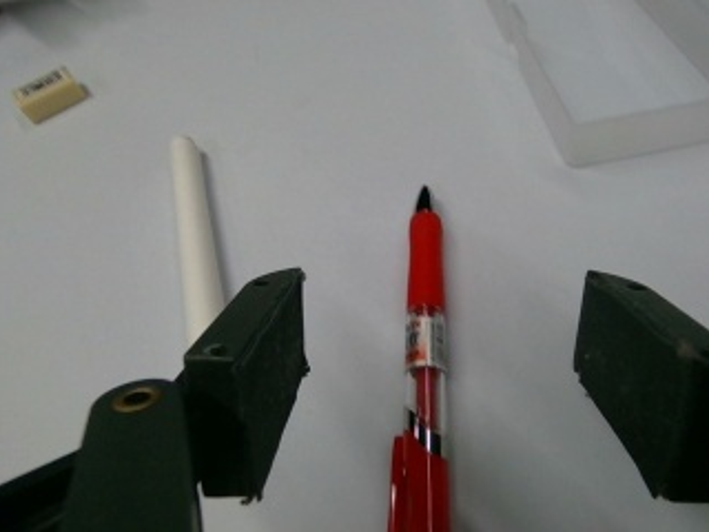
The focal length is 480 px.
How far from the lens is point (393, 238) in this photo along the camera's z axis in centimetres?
17.6

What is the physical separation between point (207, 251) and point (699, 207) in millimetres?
176

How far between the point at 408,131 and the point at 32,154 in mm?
205

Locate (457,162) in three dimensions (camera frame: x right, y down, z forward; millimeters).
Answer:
(42, -41, 191)

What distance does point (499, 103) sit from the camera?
0.680 ft

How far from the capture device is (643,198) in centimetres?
16.0

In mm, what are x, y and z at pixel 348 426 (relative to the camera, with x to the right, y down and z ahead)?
(-1, 46, 138)

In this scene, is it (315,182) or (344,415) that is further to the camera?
(315,182)

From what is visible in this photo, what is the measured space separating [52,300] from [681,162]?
245mm

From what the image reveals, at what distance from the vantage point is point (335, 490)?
129 millimetres

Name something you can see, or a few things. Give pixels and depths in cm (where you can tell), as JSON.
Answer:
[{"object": "clear box", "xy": [634, 89]}, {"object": "white stick", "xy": [193, 227], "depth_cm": 19.7}, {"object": "red pen", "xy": [426, 278], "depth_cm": 15.0}]

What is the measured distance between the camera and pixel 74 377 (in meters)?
0.173

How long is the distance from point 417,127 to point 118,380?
15.2cm

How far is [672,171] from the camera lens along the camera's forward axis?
0.536ft

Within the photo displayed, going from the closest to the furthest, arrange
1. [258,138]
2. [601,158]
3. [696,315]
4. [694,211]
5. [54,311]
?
[696,315] < [694,211] < [601,158] < [54,311] < [258,138]

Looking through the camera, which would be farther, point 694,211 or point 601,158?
point 601,158

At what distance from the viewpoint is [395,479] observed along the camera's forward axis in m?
0.122

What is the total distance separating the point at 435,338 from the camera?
13.9cm
